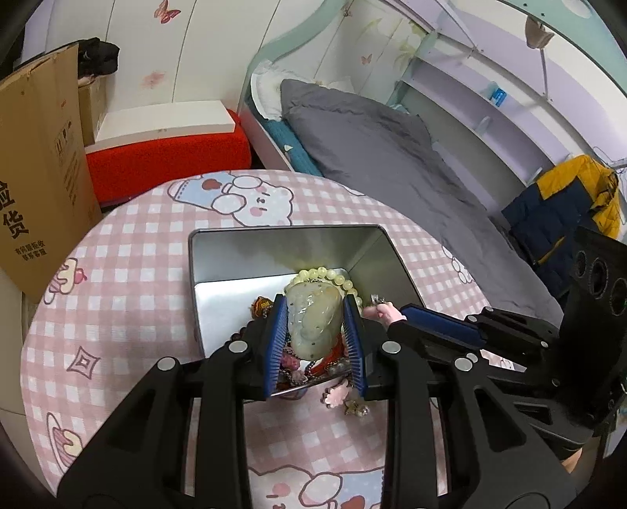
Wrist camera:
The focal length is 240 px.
[request] What depth does the camera see the point at 361,144 at? I need it in cm. Answer in a sentence.
[reply] The z-distance from the camera to the point at 361,144 is 94.2 cm.
[request] what's the real distance the point at 308,409 to the point at 365,85
I need it in cm. Answer in a sentence.
[reply] The real-world distance between the point at 308,409 and the point at 365,85 is approximately 176.4 cm.
[request] Do you think the point at 365,85 or the point at 329,105 is closer to the camera? Answer in a sentence.
[reply] Of the two, the point at 365,85 and the point at 329,105, the one nearest the camera is the point at 329,105.
[request] Compute the depth of the point at 436,136 in camera coordinates. I need it in cm. Answer in a sentence.
[reply] The distance between the lens and the point at 436,136 is 146.0 cm.
